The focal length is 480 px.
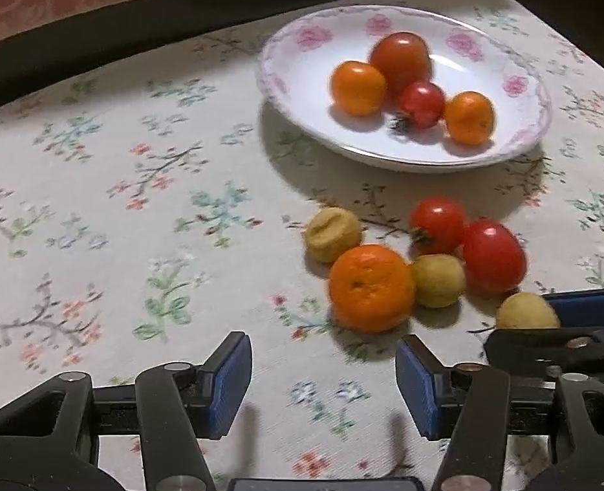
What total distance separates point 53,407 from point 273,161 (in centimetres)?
20.4

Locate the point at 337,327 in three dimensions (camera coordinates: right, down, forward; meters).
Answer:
(0.015, 0.035, 0.206)

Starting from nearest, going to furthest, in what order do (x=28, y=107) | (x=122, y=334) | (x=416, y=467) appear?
(x=416, y=467) → (x=122, y=334) → (x=28, y=107)

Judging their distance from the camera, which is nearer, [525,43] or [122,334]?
[122,334]

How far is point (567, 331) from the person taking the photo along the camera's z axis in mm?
140

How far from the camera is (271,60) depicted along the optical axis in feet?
0.94

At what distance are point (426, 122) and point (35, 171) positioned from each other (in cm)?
23.7

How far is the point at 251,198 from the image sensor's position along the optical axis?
25.2cm

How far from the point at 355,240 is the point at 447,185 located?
7.7 cm

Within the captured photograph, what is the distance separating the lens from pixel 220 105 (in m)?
0.30

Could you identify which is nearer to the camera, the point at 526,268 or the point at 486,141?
the point at 526,268

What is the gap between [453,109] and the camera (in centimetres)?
25.7

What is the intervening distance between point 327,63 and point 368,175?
0.11 meters

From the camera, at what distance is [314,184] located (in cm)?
26.0

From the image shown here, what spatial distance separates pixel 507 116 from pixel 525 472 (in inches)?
8.51

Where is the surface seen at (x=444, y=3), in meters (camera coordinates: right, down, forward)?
(0.129, -0.222, 0.391)

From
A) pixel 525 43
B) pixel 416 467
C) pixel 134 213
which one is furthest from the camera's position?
pixel 525 43

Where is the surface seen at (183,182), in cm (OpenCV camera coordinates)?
(-6.5, -3.4, 25.7)

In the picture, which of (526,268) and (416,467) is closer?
(416,467)

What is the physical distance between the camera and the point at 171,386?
0.314ft

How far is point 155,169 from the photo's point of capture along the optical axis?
0.870 feet

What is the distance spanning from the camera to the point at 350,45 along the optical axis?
0.33 m

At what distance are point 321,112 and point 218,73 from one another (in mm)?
91
